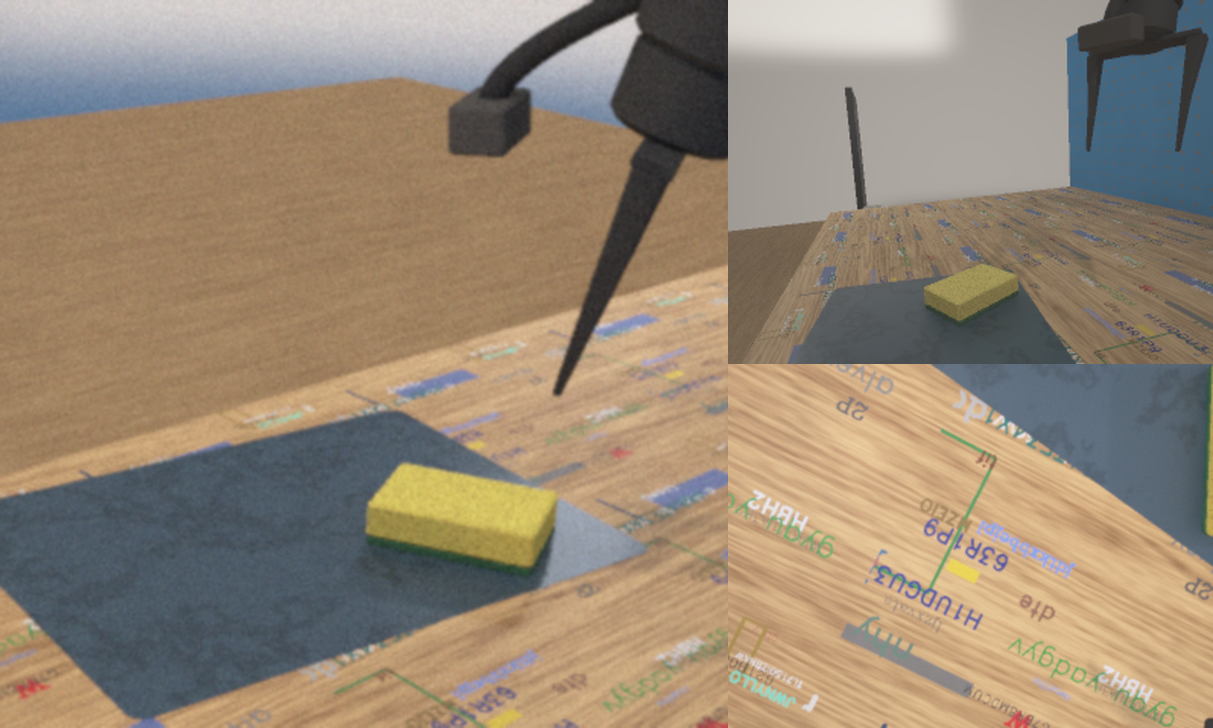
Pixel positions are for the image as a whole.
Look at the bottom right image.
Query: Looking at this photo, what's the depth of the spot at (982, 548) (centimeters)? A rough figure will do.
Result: 30 centimeters
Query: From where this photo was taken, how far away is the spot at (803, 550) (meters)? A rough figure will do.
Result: 0.31 meters
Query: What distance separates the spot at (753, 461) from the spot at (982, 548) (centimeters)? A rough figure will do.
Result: 16 centimeters
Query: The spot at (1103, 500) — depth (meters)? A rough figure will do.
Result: 0.30 meters
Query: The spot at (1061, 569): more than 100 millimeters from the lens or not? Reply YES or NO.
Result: YES
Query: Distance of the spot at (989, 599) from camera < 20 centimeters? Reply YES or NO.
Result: NO
